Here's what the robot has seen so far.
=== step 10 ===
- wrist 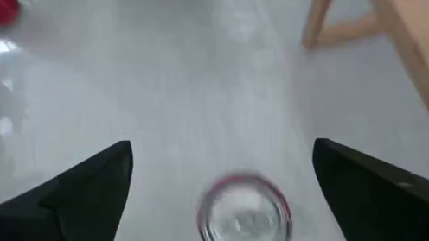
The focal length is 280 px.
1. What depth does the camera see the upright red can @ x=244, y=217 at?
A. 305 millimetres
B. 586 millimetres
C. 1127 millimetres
A.
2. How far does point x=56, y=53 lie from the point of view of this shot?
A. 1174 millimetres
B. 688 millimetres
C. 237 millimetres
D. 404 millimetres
D.
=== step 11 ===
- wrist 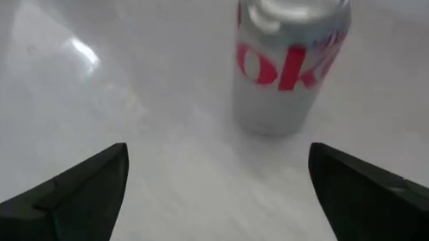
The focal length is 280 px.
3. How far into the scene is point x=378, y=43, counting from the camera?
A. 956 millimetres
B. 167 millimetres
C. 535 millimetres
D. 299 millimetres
D.
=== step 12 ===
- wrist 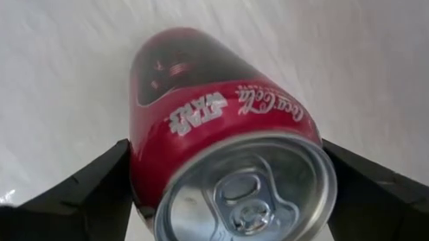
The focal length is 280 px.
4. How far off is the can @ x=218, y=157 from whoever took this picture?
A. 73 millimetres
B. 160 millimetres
A.
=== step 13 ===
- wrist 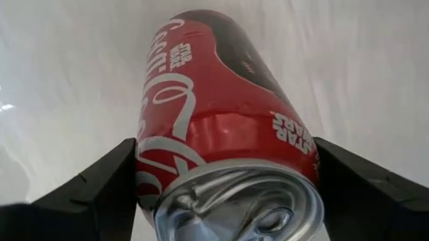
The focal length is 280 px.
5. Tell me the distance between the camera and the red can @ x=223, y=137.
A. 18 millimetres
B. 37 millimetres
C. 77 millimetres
C.
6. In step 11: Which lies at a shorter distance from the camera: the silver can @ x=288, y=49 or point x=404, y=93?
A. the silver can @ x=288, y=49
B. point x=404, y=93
A.
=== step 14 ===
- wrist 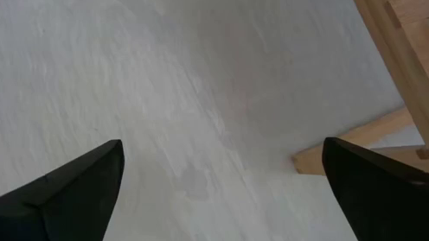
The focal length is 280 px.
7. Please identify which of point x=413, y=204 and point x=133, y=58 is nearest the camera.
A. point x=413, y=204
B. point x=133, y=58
A.
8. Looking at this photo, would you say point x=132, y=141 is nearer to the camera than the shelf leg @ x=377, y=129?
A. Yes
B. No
A.
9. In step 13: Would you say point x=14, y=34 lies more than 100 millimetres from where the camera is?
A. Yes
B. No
A.
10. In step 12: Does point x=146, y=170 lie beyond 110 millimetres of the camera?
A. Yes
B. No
B.
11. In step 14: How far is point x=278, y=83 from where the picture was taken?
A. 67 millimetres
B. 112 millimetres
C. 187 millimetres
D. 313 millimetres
D.
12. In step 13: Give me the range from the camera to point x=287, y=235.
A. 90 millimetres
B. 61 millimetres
A.
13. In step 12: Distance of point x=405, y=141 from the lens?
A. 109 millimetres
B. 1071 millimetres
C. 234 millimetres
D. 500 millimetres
C.
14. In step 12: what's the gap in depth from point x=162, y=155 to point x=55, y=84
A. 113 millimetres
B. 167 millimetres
A.
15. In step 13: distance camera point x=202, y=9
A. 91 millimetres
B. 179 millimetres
B.
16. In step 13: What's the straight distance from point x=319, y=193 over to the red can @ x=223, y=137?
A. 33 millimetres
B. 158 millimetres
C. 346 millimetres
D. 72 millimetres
A.
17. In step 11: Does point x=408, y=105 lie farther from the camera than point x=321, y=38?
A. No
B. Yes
B.
